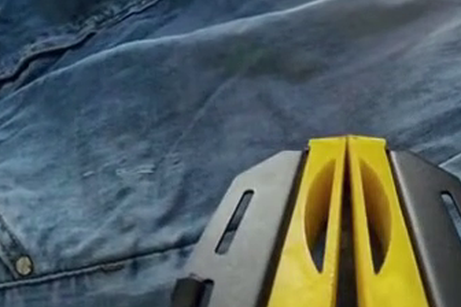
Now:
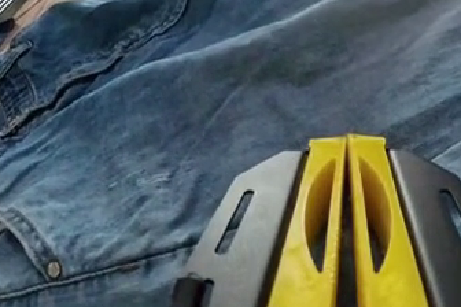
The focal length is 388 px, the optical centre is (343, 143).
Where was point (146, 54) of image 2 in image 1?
[122, 32]
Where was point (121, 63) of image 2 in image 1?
[93, 40]
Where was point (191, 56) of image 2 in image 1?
[179, 40]
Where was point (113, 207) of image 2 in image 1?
[89, 199]
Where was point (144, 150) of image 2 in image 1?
[123, 137]
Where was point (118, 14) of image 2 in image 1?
out of view
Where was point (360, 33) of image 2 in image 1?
[360, 36]
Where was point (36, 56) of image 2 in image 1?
out of view
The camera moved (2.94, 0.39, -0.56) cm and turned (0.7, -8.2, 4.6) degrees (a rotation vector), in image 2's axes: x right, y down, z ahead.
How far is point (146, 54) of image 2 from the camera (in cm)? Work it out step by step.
Match in image 1: (122, 32)
Lens distortion: too large to triangulate
Estimated depth ≈ 33.0 cm
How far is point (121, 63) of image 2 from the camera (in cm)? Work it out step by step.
Match in image 1: (93, 40)
Lens distortion: too large to triangulate
Estimated depth ≈ 33.6 cm
